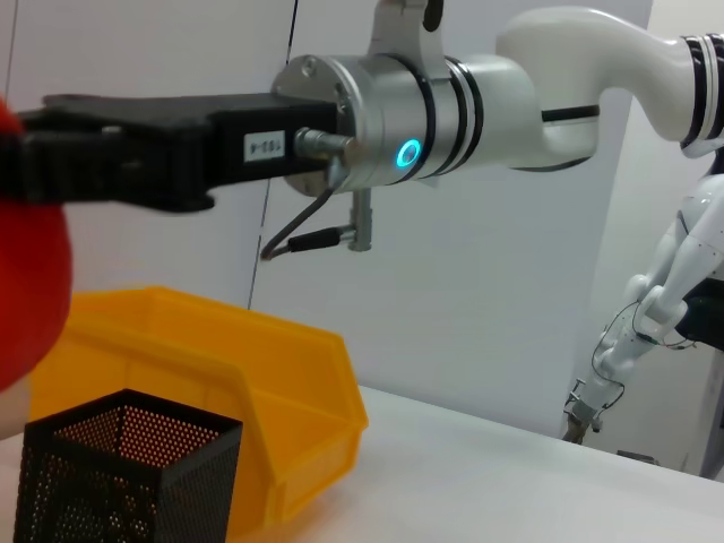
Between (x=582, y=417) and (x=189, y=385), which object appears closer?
(x=189, y=385)

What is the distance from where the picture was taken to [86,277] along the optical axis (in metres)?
0.605

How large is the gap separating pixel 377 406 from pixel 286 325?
0.857 feet

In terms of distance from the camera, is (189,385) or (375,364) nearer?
(189,385)

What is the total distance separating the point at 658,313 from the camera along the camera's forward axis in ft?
5.807

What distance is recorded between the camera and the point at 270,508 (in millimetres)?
410

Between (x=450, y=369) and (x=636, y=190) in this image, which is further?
(x=636, y=190)

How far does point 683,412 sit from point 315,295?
6.680ft

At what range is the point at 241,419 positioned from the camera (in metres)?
0.411

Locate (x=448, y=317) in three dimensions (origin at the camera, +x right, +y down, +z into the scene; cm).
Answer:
(11.2, 5.1, 82.0)

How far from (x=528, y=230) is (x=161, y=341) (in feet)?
1.595

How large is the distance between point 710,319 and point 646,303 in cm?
18.1

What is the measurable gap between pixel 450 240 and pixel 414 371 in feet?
0.542

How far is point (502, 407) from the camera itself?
810 millimetres

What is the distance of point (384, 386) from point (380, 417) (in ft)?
0.372

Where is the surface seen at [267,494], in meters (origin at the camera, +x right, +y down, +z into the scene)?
(-0.051, 0.129, 0.405)

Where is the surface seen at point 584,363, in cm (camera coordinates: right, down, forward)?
(80.1, 31.2, 241.8)

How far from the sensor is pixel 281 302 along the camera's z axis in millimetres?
881

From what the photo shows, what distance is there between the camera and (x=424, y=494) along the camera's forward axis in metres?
0.565

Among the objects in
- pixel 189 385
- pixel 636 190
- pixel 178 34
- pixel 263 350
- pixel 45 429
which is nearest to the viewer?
pixel 45 429

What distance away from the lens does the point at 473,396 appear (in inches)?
32.20

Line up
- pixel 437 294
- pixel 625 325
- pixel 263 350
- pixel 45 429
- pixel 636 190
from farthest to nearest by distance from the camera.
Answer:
pixel 636 190 > pixel 625 325 > pixel 437 294 > pixel 263 350 > pixel 45 429

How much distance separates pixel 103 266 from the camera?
62.3cm
